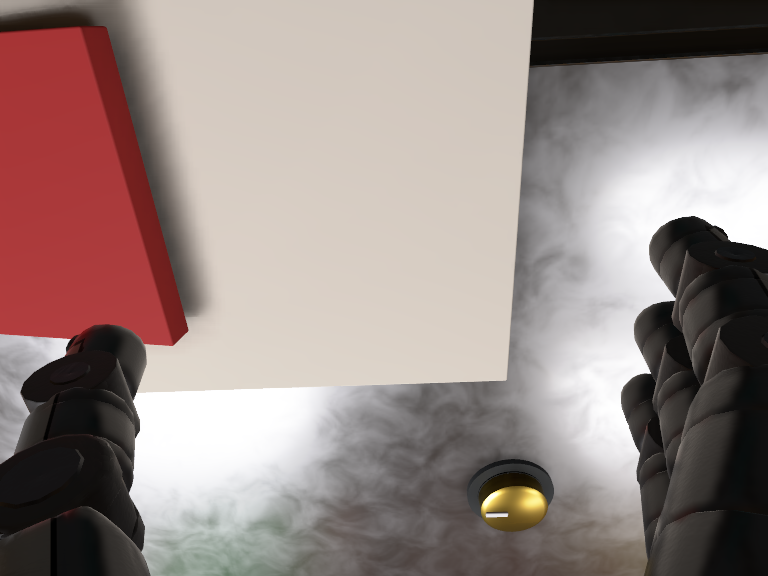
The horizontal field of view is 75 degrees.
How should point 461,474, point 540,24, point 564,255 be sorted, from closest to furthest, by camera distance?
point 564,255, point 461,474, point 540,24

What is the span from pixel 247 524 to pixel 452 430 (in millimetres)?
349

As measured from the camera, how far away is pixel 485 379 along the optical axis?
1.837 ft

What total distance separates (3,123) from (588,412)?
0.687 m

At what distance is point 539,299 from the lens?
0.564 meters

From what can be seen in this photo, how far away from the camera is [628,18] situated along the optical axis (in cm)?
122.3

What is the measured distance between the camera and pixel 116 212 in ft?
1.410

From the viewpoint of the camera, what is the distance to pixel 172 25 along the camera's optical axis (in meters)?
0.404

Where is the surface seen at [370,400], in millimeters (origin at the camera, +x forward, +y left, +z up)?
(633, 17, -143)

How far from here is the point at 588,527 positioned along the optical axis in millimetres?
734

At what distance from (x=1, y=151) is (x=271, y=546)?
63.5cm

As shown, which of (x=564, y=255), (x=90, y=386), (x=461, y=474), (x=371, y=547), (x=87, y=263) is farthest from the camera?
(x=371, y=547)

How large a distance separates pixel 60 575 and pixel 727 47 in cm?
64.6

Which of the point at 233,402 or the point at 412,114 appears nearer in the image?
the point at 412,114

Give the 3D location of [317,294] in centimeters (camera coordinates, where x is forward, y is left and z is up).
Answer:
(51.4, 6.9, -0.7)

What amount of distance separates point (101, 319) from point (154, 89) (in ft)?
0.744

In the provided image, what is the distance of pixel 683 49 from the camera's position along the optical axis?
501mm

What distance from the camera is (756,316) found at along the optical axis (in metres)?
0.075

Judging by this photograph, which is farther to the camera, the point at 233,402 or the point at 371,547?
the point at 371,547

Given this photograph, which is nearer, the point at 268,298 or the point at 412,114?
the point at 412,114

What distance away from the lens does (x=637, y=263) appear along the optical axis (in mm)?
542

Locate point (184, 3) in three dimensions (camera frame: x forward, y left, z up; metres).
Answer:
(0.397, 0.160, 0.228)

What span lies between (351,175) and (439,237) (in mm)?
104
